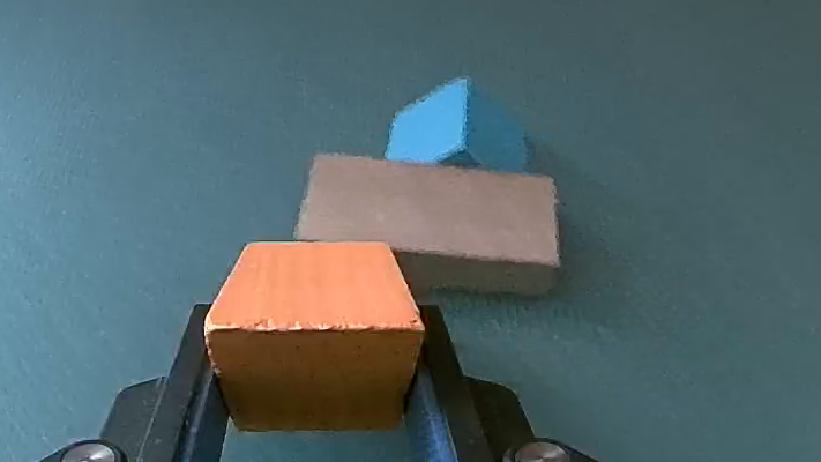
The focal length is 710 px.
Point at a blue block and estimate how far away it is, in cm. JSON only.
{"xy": [456, 127], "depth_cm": 17.1}
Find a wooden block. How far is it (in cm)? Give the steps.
Position in the image: (308, 330)
Edges: (206, 335), (422, 335)
Size in pixels = 422 − 206 = 216 px
True size ≈ 3.0 cm
Depth = focal length × true size ÷ size in pixels = 710 × 3.0 ÷ 216 = 9.9 cm
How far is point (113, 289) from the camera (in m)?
0.159
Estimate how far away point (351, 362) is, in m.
0.097
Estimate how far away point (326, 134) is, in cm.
19.7
